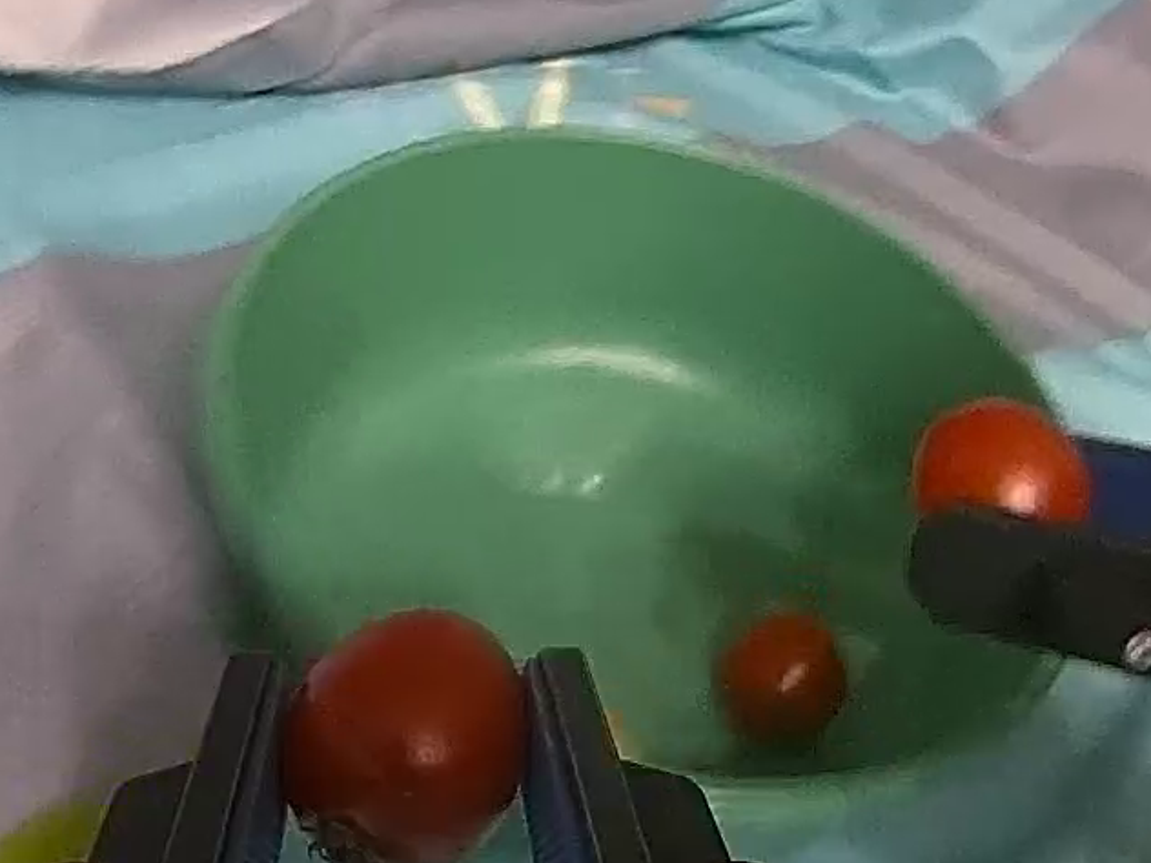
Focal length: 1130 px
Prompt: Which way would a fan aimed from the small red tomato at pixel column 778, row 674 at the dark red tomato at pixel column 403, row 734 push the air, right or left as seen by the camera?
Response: left

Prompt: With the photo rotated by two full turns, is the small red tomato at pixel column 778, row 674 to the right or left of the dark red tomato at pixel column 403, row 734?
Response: right

